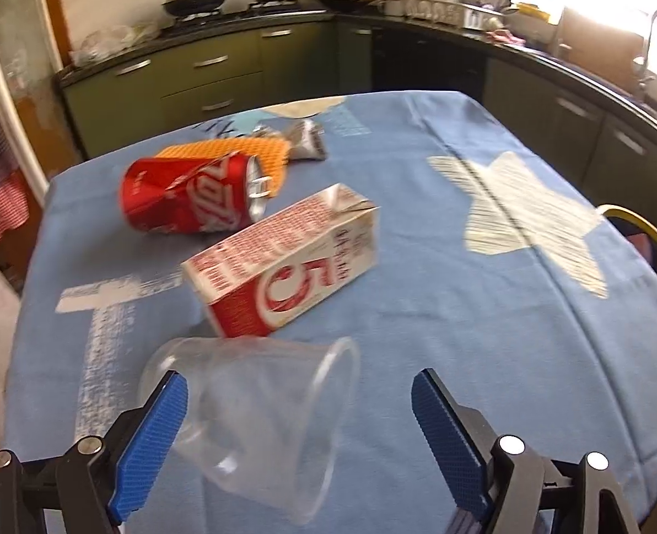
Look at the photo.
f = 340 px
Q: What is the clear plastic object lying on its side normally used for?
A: Holding drinks
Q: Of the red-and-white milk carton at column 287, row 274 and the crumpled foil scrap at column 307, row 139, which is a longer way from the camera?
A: The crumpled foil scrap sits farther back.
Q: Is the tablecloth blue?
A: Yes
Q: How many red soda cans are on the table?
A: One
